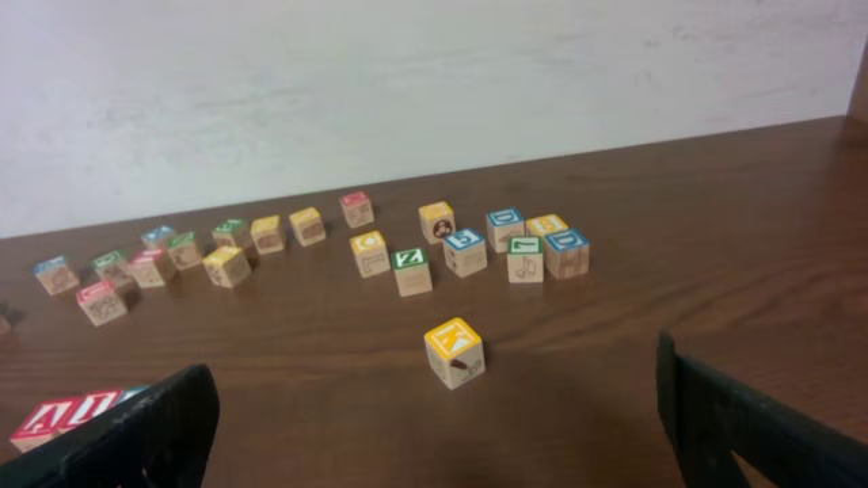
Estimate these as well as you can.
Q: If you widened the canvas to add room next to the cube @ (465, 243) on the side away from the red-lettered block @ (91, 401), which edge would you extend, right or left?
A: right
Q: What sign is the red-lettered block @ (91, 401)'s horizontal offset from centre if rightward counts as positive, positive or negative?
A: negative
